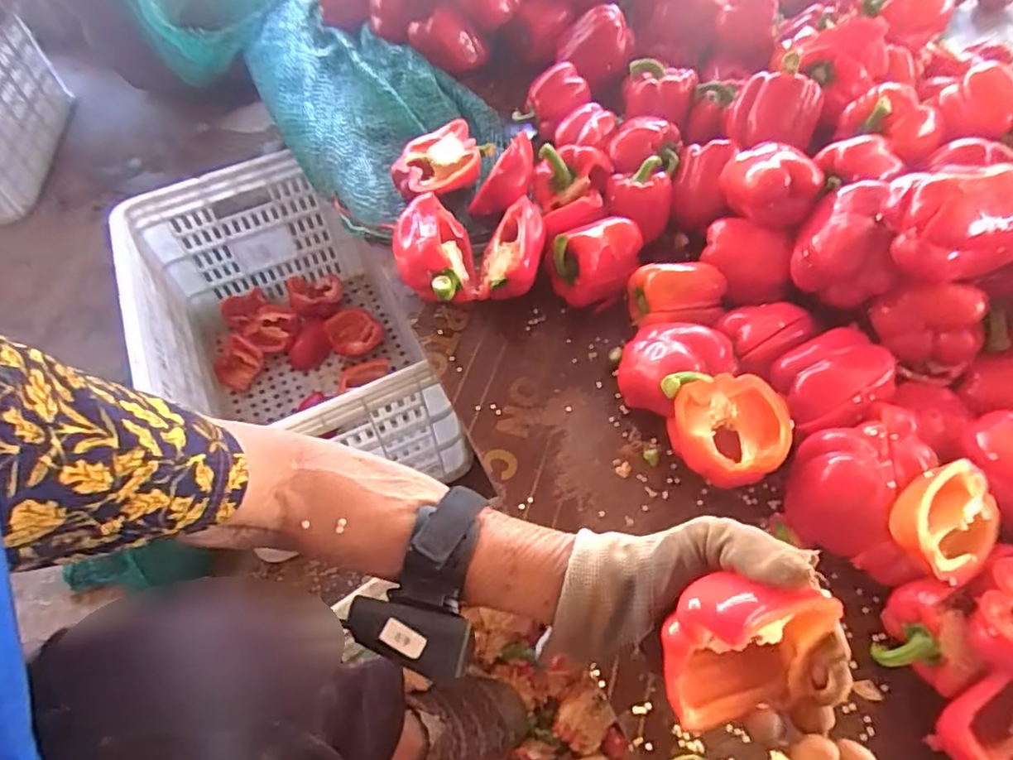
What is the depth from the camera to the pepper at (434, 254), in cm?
62.2
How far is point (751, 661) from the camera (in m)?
0.270
